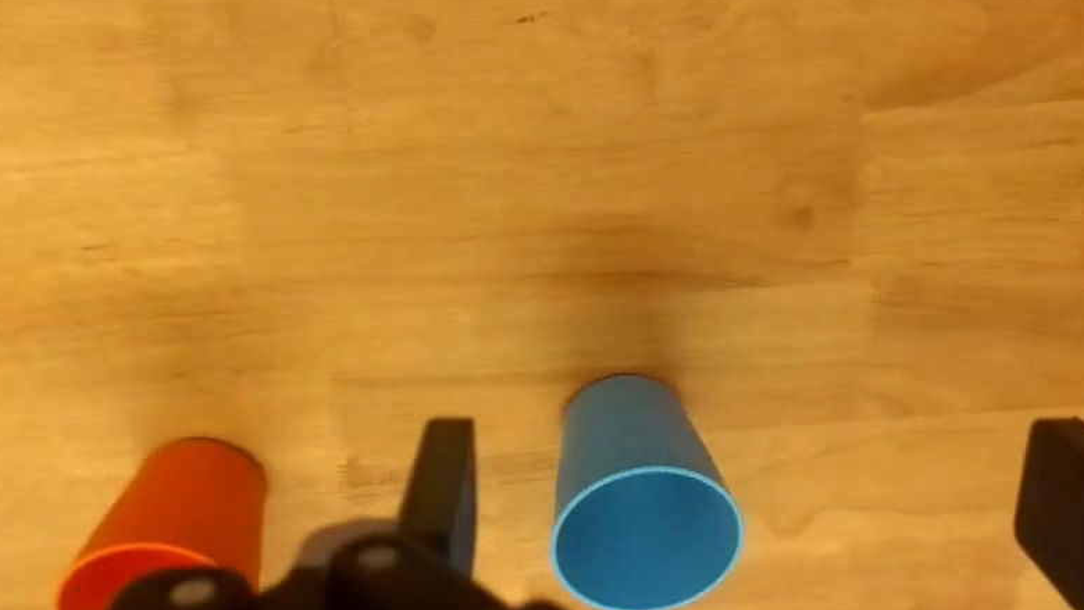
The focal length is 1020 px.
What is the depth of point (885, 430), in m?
0.49
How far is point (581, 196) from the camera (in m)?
0.42
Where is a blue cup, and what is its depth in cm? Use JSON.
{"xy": [637, 434], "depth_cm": 40.6}
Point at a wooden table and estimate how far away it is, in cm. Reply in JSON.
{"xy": [584, 143], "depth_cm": 40.6}
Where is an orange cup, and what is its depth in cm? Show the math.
Location: (181, 509)
Edge pixels: (71, 567), (267, 492)
Size in the image = √((267 - 71)² + (567 - 492)²) = 210 px
True size ≈ 9.1 cm
Depth = focal length × true size / size in the image = 1020 × 9.1 / 210 = 44.2 cm
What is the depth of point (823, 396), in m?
0.48
